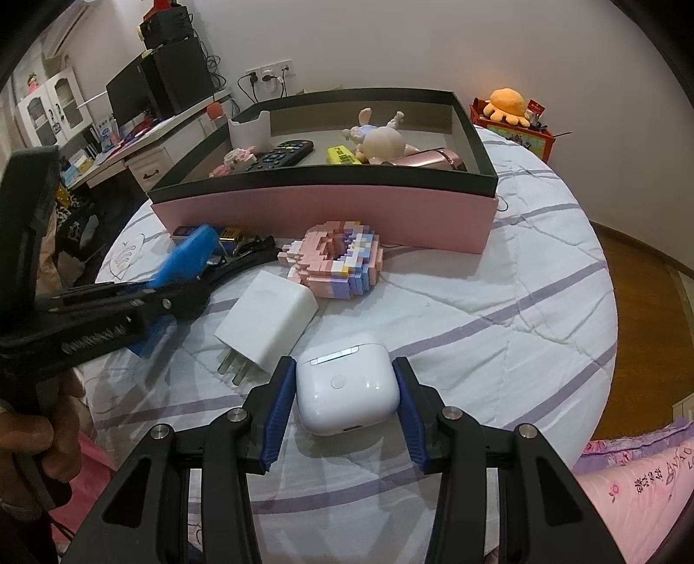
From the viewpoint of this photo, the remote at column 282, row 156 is 25 centimeters away.
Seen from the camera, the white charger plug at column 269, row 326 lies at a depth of 14 centimeters.
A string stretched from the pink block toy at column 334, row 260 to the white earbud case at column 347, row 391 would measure 8 centimeters.
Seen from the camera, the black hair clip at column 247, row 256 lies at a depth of 18 centimeters.
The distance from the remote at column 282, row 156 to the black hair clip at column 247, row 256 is 14 centimeters.
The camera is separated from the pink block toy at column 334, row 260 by 16 centimeters.
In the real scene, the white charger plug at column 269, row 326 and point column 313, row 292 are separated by 3 centimeters, point to point.
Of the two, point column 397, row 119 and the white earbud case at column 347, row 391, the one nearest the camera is the white earbud case at column 347, row 391.
